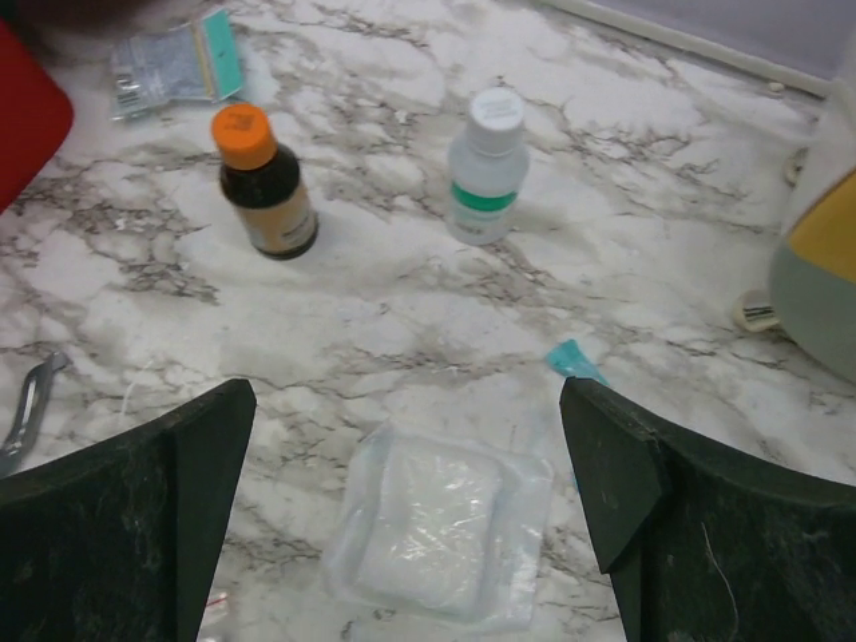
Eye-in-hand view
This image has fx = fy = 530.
Prompt: Is the pointing axis of your fingers within 4 centimetres of the orange cap?
Response: no

Prompt: The gripper needs to line up with the orange-capped bottle; what side-to-side move does that take? (Unit: centimetres)
Response: left 7.8 centimetres

Prompt: Compute the distance along the gripper's forward axis from the finger tips to the orange-capped bottle. (Unit: centimetres)
Response: roughly 14.8 centimetres

Prompt: Q: how far are the fingertips from the green label @ <479, 203>? (Unit: centimetres)
Response: roughly 18.0 centimetres

Prompt: Please tell me the depth of the orange cap as seen from the camera. (Unit: centimetres)
Response: roughly 25.2 centimetres

